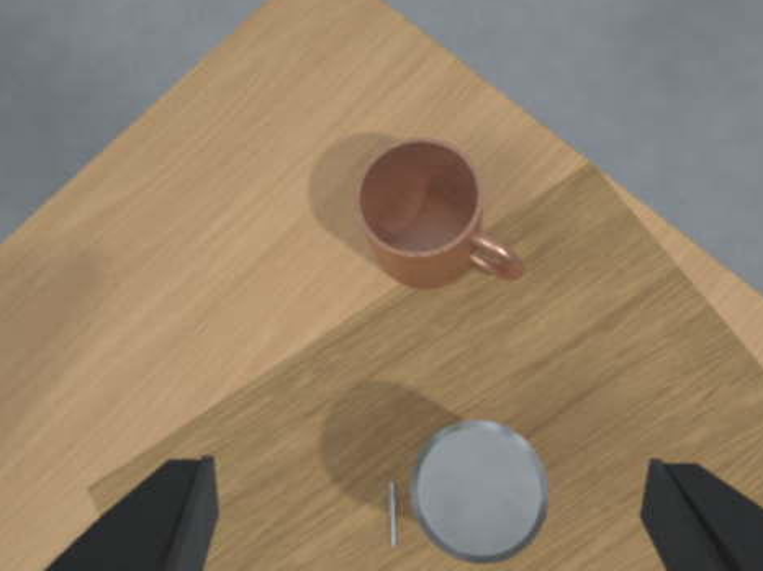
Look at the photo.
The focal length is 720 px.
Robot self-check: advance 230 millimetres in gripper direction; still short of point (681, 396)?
Yep.
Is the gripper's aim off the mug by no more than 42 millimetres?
Nope.
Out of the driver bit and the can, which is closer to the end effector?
can
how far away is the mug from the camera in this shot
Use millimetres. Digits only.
510
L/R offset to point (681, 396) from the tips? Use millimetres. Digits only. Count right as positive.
188
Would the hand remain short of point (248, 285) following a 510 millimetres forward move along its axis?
Nope.
